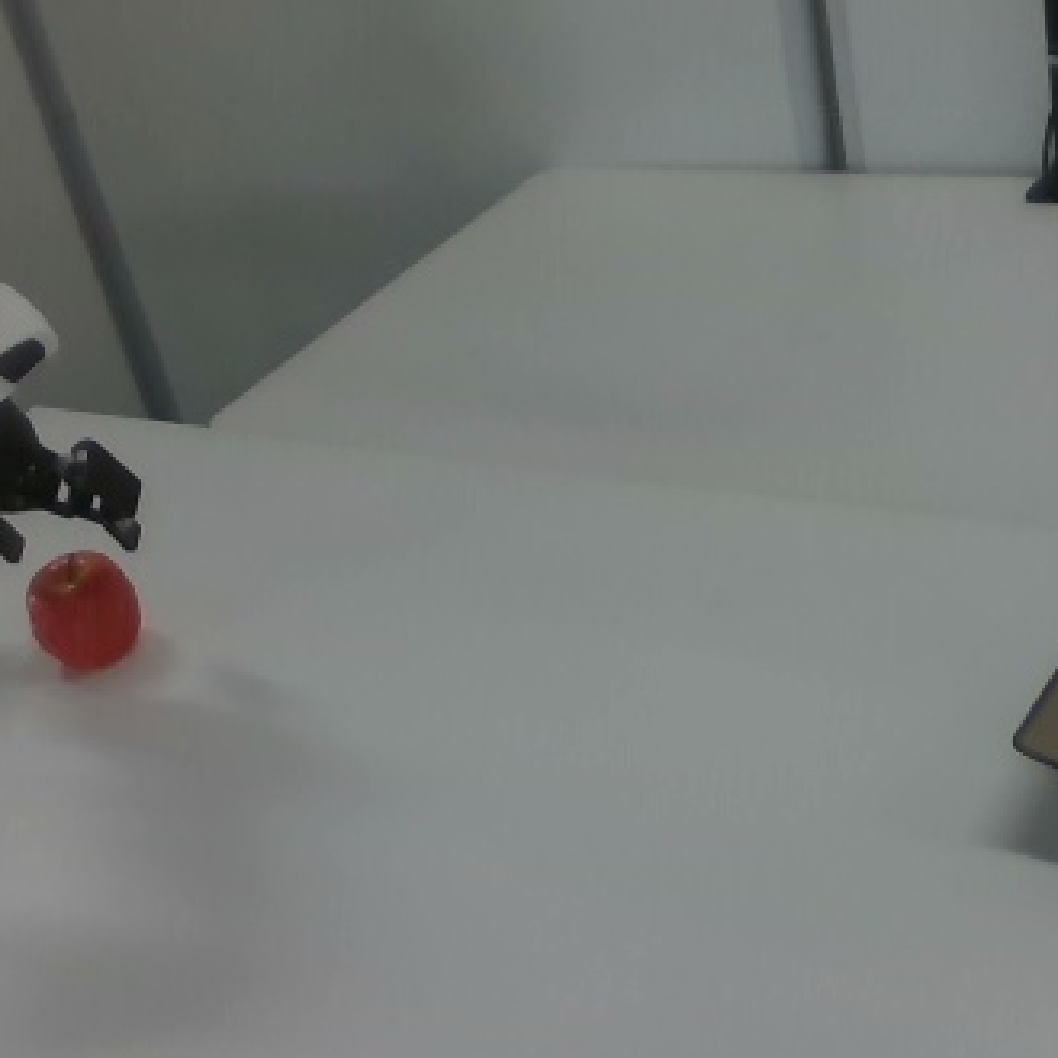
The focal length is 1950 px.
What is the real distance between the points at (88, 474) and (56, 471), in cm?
2.7
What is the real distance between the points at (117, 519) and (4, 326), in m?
0.17
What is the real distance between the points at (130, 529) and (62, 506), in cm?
5.6
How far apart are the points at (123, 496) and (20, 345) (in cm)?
14.1
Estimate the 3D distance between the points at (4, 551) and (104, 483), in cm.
13.1
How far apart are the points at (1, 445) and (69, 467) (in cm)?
5.2
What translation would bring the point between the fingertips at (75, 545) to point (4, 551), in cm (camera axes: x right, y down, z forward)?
-4.8, 0.5, -0.8
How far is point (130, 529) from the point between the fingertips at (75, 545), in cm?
6.0
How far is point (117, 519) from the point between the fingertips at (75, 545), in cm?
6.5
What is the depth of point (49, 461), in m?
1.30
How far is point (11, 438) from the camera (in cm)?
126.8
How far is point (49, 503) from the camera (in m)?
1.32
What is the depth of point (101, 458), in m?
1.31
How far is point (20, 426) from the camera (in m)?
1.28
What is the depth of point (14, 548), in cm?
139.9
